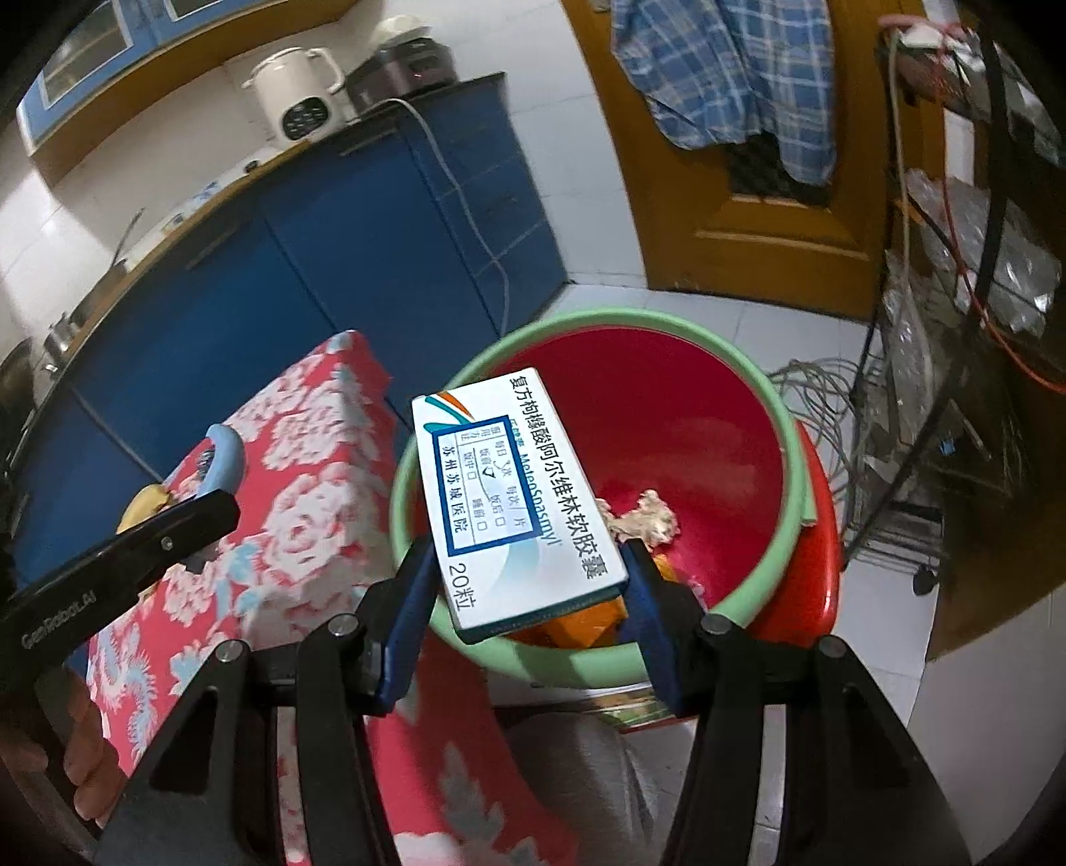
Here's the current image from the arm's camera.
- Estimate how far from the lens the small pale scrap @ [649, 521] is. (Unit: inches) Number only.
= 16
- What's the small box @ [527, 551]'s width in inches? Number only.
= 2
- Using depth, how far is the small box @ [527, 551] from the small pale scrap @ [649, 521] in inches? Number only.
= 13
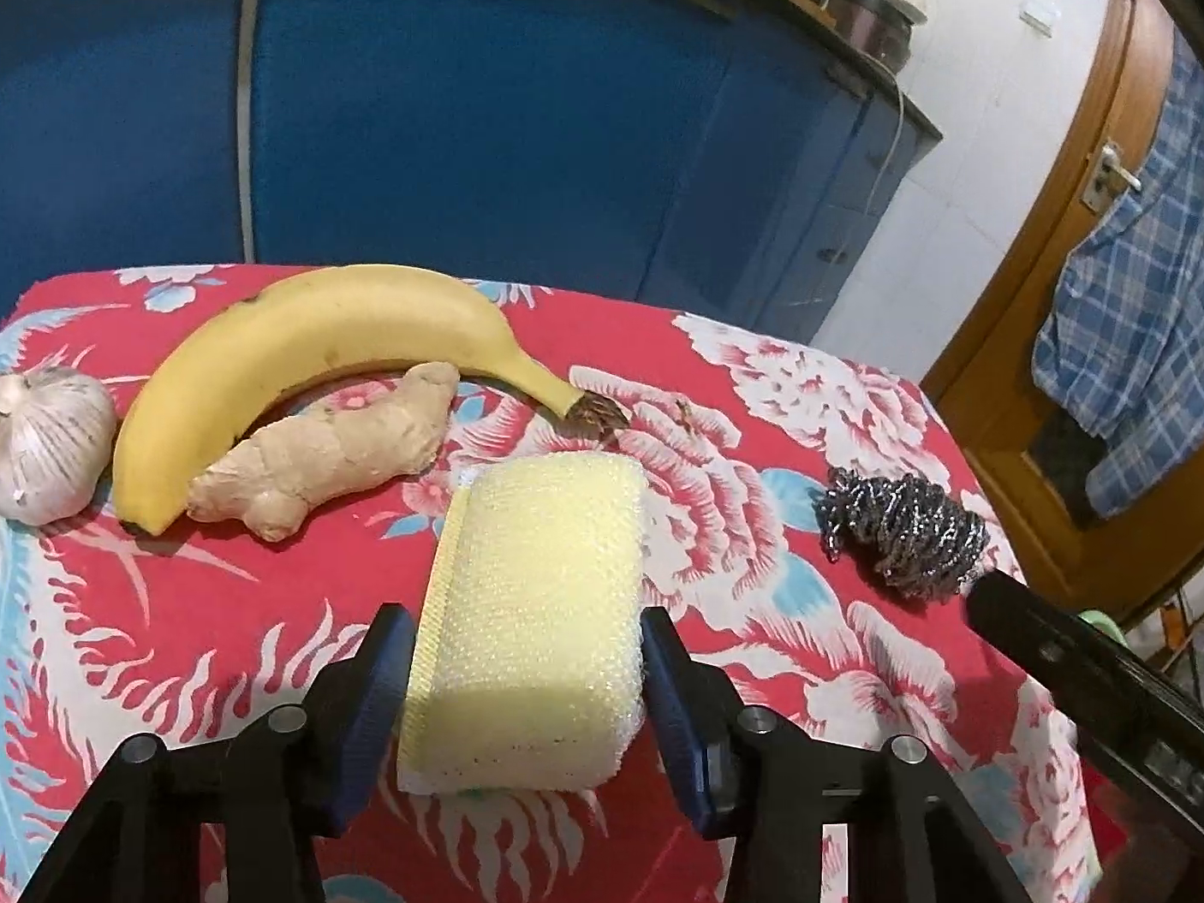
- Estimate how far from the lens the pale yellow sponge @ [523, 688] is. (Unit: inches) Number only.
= 4
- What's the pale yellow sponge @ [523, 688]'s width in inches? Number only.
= 2
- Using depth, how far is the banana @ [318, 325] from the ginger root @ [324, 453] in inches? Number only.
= 2
